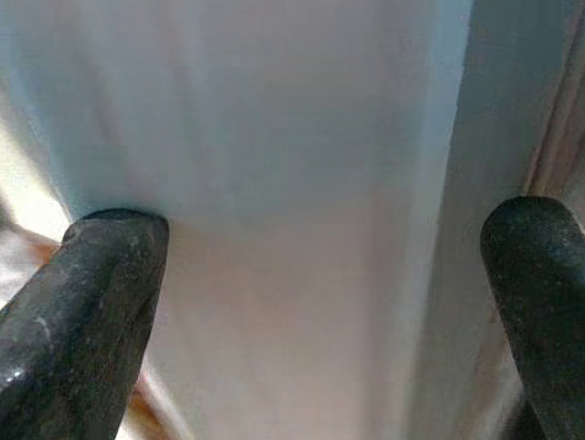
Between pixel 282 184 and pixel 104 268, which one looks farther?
pixel 282 184

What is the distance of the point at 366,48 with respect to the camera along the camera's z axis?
0.078 m

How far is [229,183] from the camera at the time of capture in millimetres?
95

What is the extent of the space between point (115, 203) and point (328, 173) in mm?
43

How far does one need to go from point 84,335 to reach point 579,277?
70 millimetres

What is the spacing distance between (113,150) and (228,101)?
25mm

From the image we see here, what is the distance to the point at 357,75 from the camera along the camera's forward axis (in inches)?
3.20

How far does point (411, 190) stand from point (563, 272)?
0.100 ft

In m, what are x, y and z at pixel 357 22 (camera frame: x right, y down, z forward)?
(0.010, -0.030, 0.076)

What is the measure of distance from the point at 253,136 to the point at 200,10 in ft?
0.077

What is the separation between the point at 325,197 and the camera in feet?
0.326

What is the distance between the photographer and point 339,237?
107 millimetres

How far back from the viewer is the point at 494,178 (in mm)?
95

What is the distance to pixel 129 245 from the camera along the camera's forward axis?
0.084 meters

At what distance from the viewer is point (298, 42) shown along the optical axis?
0.078 metres

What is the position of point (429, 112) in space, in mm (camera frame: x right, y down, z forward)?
(23, -18, 85)

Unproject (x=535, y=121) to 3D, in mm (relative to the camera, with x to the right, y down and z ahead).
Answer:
(43, -18, 89)

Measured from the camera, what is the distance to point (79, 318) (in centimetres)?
6.4

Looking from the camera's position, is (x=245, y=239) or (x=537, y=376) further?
(x=245, y=239)
